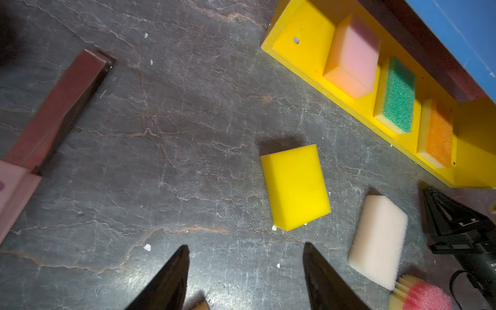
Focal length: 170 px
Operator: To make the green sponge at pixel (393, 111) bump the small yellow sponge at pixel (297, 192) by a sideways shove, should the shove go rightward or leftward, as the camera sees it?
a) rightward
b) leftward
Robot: b
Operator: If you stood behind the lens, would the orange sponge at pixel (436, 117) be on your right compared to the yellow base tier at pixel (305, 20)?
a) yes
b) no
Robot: a
